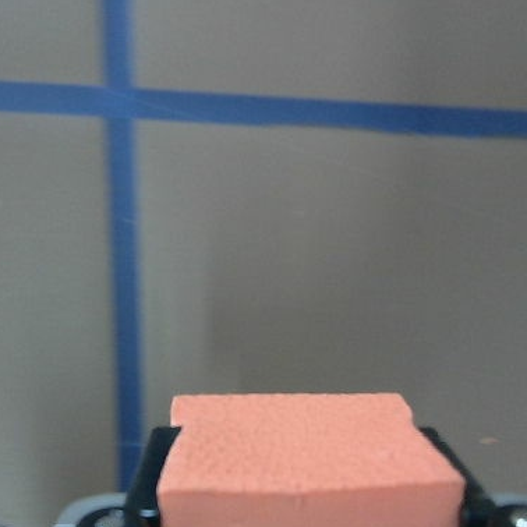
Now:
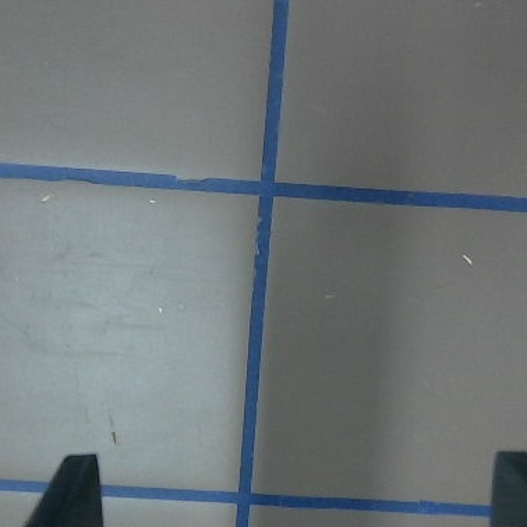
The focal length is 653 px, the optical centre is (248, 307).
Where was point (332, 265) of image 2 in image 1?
out of view
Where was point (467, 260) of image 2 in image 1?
out of view
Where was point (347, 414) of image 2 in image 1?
out of view
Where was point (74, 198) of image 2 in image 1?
out of view
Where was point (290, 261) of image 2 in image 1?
out of view
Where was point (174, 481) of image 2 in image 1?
out of view
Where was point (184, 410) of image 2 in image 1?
out of view
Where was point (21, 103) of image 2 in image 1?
out of view
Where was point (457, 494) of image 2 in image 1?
out of view
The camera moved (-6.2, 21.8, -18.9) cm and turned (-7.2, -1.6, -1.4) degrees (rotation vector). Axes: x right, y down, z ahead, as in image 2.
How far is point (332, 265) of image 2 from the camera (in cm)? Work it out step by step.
Match in image 1: out of view, so can't triangulate
Depth ≈ 47.0 cm
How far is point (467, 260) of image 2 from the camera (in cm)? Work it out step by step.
Match in image 1: out of view, so can't triangulate
Depth ≈ 46.9 cm
